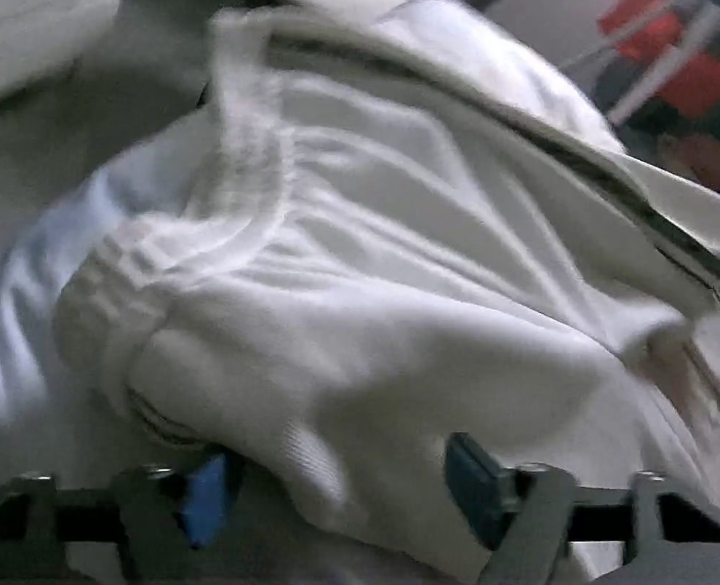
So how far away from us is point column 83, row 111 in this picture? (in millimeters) 1080 mm.
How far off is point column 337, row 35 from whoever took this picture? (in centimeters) 38.3 cm.
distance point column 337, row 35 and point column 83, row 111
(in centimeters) 95.6 cm.
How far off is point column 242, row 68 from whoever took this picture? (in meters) 0.355 m.
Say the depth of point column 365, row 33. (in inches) 15.2 in.
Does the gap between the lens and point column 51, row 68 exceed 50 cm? Yes.
